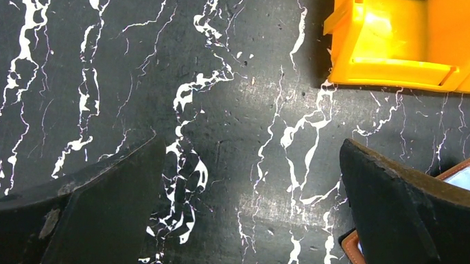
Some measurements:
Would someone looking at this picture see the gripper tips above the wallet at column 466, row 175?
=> Yes.
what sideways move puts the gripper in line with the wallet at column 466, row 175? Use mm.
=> Just about 204 millimetres to the right.
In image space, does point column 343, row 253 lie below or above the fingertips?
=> In the picture, point column 343, row 253 is below the fingertips.
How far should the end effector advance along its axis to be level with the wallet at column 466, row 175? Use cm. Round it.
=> About 5 centimetres, forward only.
